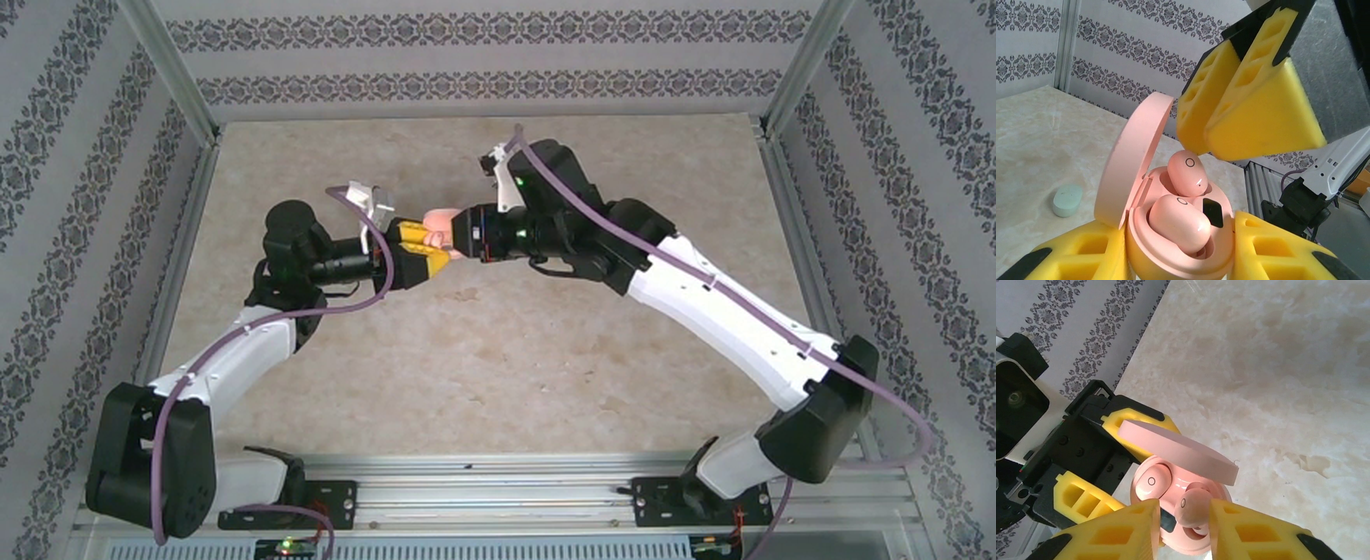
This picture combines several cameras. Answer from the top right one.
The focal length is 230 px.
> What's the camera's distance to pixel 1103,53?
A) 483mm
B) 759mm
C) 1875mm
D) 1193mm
B
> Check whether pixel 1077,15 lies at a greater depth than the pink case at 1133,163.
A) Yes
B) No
A
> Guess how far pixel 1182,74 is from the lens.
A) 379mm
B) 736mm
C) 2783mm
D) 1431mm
B
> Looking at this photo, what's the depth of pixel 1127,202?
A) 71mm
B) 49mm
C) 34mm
A
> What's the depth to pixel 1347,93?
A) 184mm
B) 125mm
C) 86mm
C
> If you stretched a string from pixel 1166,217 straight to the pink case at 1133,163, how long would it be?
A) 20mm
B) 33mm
A
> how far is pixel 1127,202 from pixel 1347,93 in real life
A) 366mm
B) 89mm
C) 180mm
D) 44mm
B
